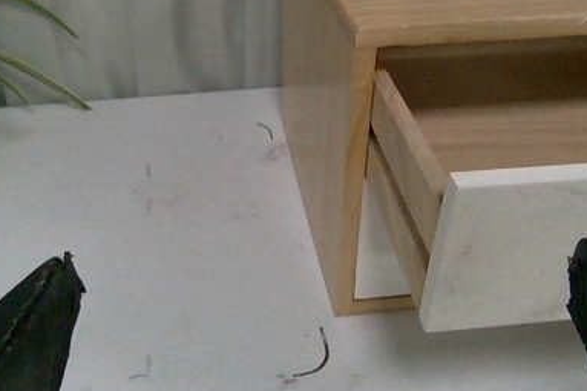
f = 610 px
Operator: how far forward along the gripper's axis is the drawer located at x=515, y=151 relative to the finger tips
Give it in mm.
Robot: 232 millimeters
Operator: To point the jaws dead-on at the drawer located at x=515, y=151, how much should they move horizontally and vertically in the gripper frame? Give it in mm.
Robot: right by 152 millimeters and down by 132 millimeters
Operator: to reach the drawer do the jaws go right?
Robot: yes
